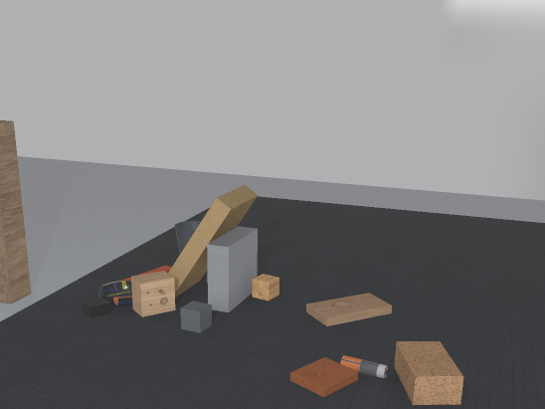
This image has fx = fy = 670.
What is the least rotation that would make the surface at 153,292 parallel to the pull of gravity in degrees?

0°.

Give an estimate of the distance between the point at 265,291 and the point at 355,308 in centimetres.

17 centimetres.

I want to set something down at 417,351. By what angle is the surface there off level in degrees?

0°.

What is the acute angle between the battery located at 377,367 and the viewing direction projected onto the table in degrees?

62°.

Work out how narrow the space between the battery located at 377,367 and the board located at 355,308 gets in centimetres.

14 centimetres.

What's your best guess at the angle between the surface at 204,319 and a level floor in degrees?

90°.

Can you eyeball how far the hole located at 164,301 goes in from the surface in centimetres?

1 centimetre.

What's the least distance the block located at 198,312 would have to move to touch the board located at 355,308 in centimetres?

17 centimetres.

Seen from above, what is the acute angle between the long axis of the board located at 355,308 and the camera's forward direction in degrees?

63°.

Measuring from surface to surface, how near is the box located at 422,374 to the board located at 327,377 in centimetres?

6 centimetres.

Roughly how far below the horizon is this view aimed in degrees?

13°.

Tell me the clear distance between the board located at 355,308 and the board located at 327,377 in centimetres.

14 centimetres.

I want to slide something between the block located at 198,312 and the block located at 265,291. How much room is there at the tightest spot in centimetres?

14 centimetres.

